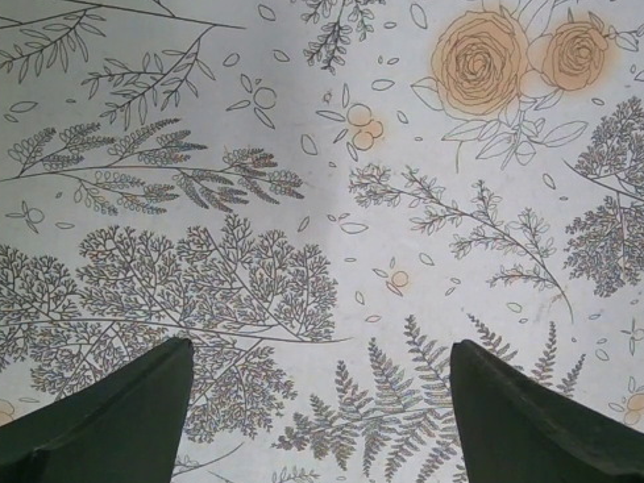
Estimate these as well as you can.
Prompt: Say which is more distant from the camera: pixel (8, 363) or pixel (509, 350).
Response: I think pixel (509, 350).

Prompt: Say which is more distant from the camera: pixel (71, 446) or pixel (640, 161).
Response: I think pixel (640, 161).

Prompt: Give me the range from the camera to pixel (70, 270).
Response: The camera is 8.8 inches from pixel (70, 270).

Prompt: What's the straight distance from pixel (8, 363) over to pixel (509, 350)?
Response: Best guess: 8.7 inches.

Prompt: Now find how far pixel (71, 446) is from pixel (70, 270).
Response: Around 6.2 inches.

